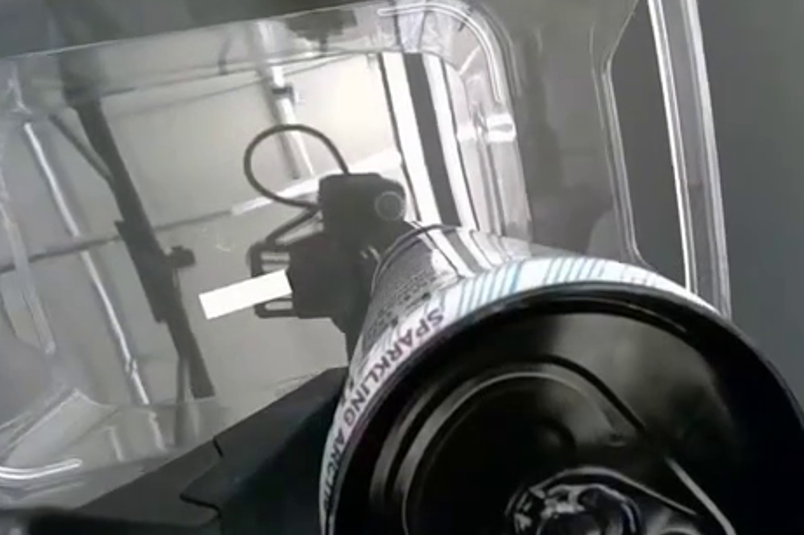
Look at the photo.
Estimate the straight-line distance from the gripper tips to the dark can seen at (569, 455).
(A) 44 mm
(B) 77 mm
(A) 44 mm
